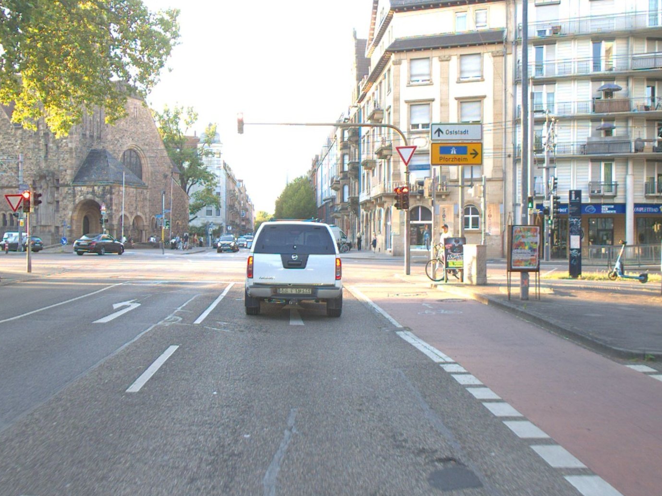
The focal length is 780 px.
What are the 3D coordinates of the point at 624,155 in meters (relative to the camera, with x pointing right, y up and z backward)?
(20.53, 6.22, -54.76)

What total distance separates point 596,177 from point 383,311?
4401 centimetres

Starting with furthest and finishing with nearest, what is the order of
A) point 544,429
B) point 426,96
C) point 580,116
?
point 426,96
point 580,116
point 544,429

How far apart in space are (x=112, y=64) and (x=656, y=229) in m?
46.6

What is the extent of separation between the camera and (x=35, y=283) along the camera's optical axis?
25.2m

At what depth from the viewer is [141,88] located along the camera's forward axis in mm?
31000

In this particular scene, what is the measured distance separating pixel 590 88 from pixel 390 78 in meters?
16.3

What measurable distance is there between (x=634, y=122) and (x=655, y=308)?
147 ft

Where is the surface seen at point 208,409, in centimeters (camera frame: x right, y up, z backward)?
(-108, -136, -681)

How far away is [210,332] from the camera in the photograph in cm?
1203

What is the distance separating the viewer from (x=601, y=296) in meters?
17.5

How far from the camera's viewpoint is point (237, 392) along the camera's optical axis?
7531 mm

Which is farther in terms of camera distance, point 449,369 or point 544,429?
point 449,369

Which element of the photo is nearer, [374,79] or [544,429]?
[544,429]

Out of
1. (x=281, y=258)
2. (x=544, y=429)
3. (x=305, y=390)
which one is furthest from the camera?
(x=281, y=258)

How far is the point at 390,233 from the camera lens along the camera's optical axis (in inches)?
2549

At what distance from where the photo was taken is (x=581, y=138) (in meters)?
56.0

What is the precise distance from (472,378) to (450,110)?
173 ft

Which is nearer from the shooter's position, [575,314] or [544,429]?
[544,429]

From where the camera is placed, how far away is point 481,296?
1759 cm

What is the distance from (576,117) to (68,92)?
36.3m

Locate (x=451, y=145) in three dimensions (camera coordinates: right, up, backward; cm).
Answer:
(350, 283, -2253)

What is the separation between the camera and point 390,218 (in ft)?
202
